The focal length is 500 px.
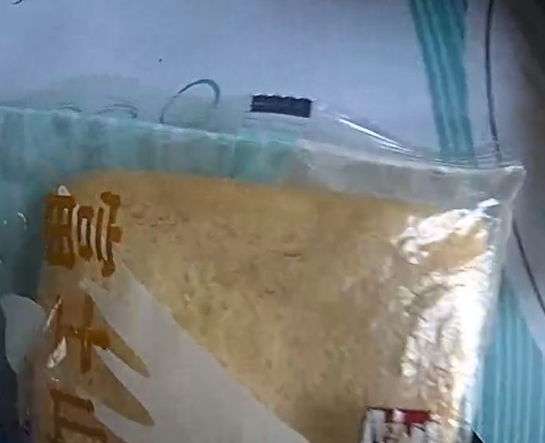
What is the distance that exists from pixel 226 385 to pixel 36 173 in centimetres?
6.2

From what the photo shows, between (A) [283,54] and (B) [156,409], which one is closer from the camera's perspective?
(B) [156,409]

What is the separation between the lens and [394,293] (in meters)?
0.087

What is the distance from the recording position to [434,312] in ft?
0.287

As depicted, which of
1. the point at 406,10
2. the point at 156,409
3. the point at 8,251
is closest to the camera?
the point at 156,409

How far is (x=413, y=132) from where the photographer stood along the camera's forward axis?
120mm

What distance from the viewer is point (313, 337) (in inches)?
3.31

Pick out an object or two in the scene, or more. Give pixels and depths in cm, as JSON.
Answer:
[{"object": "big bread packet", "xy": [225, 390], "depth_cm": 8.1}, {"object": "worktop", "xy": [136, 5], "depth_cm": 11.6}]

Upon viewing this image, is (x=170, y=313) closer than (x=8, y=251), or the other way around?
(x=170, y=313)

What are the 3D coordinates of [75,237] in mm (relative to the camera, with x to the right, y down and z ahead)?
(-35, 2, 83)

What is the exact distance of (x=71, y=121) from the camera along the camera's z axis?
0.101 metres

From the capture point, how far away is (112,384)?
8.0 centimetres

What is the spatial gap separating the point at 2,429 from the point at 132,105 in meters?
0.086

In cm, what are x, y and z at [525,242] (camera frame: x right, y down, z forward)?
(6.8, 0.4, 12.2)

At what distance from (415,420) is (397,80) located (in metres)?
0.081

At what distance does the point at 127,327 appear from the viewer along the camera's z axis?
0.081 m

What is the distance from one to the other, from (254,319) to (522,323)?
8.0 centimetres

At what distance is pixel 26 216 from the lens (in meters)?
0.102
